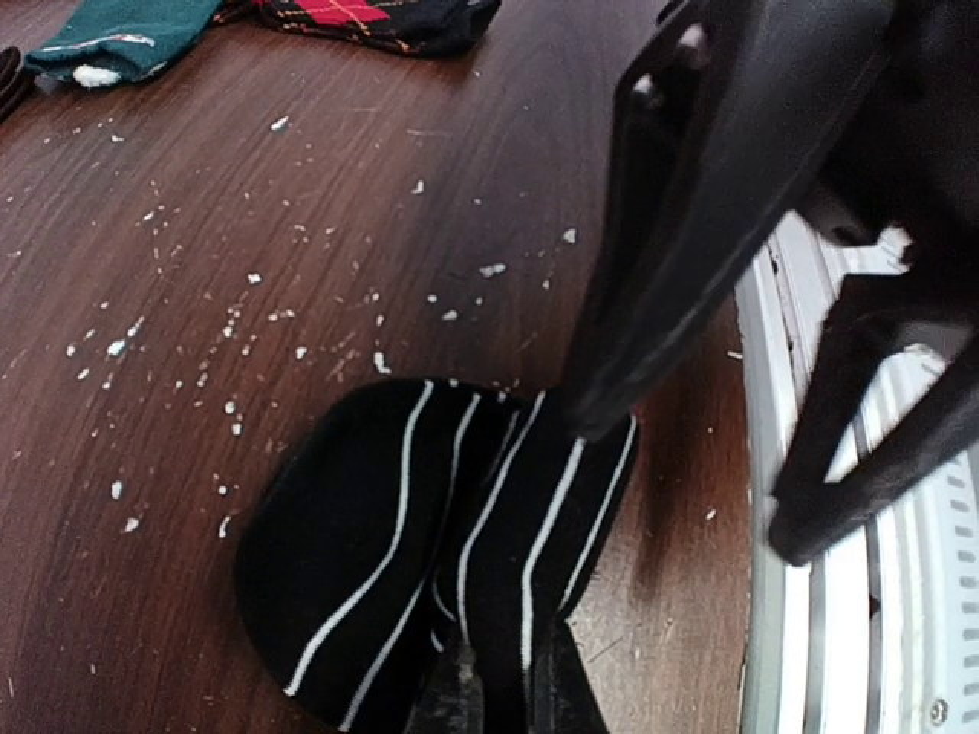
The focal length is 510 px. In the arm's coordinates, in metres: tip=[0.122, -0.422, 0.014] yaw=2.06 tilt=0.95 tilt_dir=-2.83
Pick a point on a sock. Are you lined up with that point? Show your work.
Sock: at (403, 26)
Where the gripper would land if it went straight down: (495, 644)
Offset right in the image ≈ -0.051 m
Offset up in the image ≈ 0.237 m
Image right, in the arm's axes = (cos(yaw), sin(yaw)) = (cos(2.06), sin(2.06)) = (-0.470, 0.883)
Image up, in the arm's axes = (-sin(yaw), cos(yaw)) = (-0.883, -0.470)
Move = offset right * image right + offset up * image up = -0.051 * (-0.470, 0.883) + 0.237 * (-0.883, -0.470) = (-0.185, -0.156) m
Goal = tip + move = (0.122, -0.422) + (-0.185, -0.156) = (-0.063, -0.578) m
Length of the move = sqrt((-0.185)^2 + (-0.156)^2) = 0.242 m
Lined up (within 0.02 m)? 0.242 >= 0.02, so no
